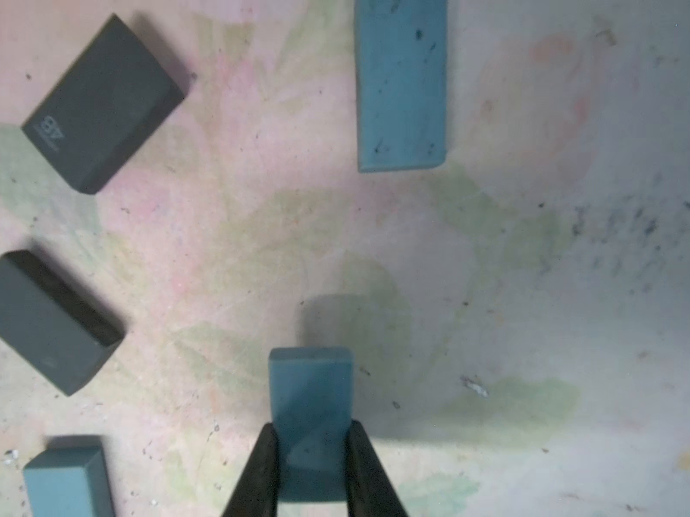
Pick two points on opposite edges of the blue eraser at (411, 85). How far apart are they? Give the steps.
Real span ~ 2.5 cm
Opposite edges: (356, 85), (445, 85)
Apparent span = 445 - 356 = 89 px
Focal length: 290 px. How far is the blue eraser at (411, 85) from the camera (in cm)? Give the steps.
Depth = focal length * real span / apparent span = 290 * 2.5 / 89 = 8.1 cm
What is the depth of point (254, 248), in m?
0.10
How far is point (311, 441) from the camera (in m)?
0.09
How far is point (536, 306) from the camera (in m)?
0.10
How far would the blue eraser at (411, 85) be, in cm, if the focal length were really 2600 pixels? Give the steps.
Depth = focal length * real span / apparent span = 2600 * 2.5 / 89 = 73.0 cm
